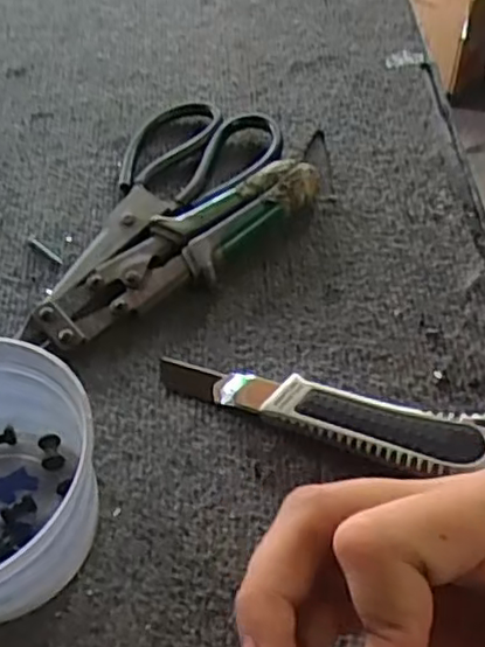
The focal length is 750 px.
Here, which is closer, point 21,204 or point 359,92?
point 21,204

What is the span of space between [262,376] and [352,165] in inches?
7.14

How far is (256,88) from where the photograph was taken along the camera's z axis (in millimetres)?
557

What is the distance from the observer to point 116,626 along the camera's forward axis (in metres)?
0.318

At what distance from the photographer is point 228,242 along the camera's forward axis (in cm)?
43.9

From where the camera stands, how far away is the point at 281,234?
1.496ft

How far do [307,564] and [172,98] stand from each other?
450mm

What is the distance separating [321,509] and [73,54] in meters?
0.517

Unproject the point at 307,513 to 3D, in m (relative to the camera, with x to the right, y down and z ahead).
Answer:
(0.016, 0.047, 0.184)

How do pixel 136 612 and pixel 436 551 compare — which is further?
pixel 136 612

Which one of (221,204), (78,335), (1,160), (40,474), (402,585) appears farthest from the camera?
(1,160)

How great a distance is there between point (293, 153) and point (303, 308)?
0.454ft

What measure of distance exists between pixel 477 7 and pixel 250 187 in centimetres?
181.8

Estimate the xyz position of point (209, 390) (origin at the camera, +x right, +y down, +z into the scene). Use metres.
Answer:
(-0.017, 0.035, 0.390)

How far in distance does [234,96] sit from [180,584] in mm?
364

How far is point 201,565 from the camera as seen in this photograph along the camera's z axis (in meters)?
0.333

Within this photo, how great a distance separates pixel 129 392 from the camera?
394 mm

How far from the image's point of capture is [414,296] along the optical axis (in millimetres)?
425

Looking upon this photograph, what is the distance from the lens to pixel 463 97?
2.194 meters

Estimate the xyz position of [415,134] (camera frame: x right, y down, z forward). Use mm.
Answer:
(116, -127, 513)

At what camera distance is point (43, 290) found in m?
0.442

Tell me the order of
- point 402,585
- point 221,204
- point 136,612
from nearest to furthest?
point 402,585 → point 136,612 → point 221,204

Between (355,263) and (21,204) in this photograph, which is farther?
(21,204)
